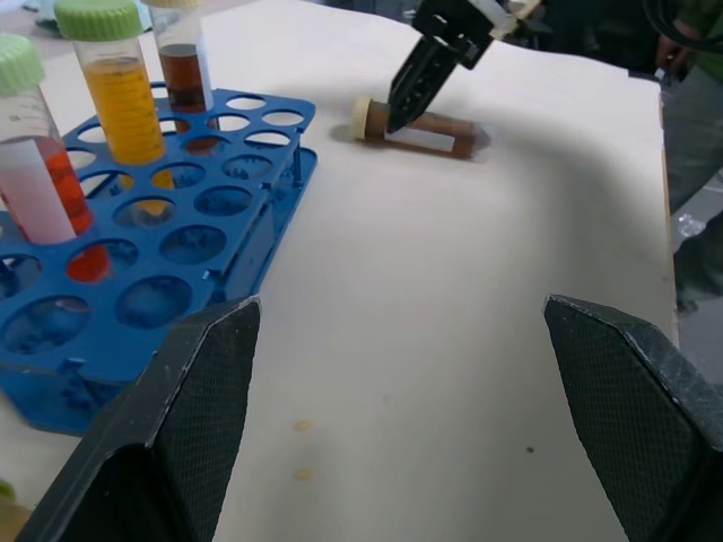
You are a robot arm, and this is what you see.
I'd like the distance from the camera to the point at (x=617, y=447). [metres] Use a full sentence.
Measured from the camera, the point at (x=617, y=447) is 0.074m away.

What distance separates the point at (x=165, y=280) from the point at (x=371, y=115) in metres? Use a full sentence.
The point at (x=165, y=280) and the point at (x=371, y=115) are 0.235m apart.

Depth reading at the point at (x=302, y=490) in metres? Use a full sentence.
The distance from the camera to the point at (x=302, y=490) is 0.158m.

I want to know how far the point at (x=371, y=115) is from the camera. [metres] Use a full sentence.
Seen from the camera, the point at (x=371, y=115) lies at a depth of 0.353m.

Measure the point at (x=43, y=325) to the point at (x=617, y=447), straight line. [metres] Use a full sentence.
The distance separating the point at (x=43, y=325) and the point at (x=617, y=447) is roughly 0.188m.

